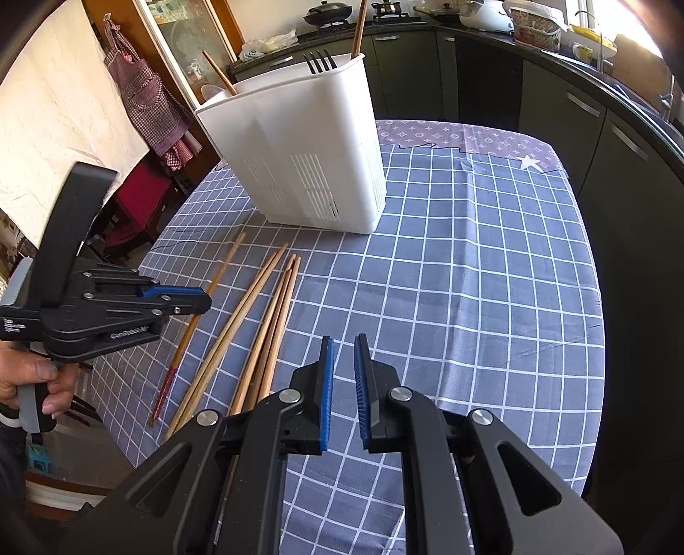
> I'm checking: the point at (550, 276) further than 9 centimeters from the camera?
yes
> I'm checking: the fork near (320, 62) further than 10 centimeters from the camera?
yes
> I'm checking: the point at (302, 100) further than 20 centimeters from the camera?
no
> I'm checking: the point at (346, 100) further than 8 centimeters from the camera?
yes
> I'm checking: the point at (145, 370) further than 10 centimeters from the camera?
yes
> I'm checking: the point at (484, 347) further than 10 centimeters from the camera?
yes
